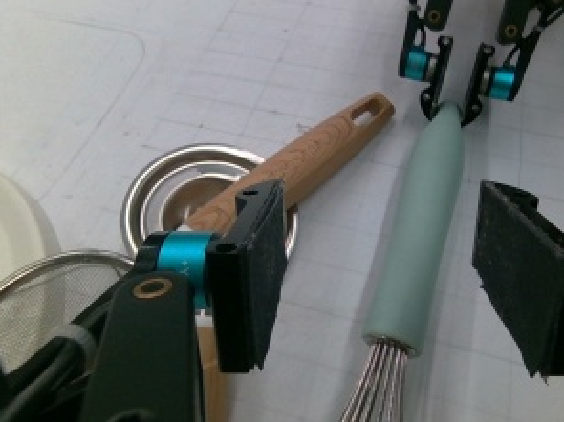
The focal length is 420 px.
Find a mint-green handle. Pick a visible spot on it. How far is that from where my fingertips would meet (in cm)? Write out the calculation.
Where the fingertips would meet: pixel (379, 215), depth: about 11.2 cm
Mint-green handle: pixel (404, 296), depth: about 14.6 cm
Ahead = object depth - fingertip depth = 14.6 - 11.2 = 3.4 cm
Right of the fingertips: about 1.2 cm
Down from the fingertips: about 3.1 cm
Straight-line distance = sqrt(ahead^2 + right^2 + down^2) = sqrt(3.4^2 + 1.2^2 + 3.1^2) = 4.8 cm
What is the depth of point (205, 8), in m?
0.28
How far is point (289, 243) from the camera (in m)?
0.18
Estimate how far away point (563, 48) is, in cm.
25.3
